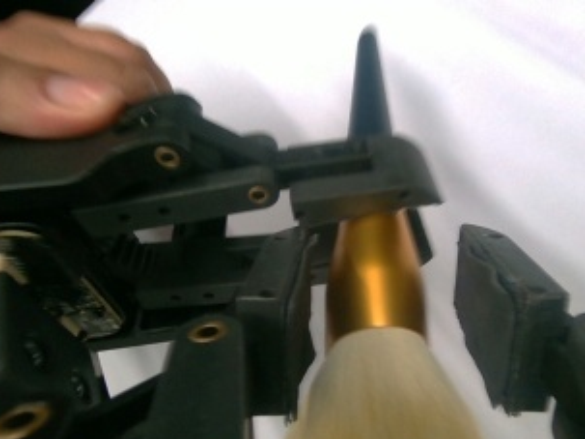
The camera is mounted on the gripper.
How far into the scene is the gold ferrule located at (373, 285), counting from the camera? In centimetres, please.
8.6

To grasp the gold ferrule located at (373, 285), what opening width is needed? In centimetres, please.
2.0

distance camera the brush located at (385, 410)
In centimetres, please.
6.9

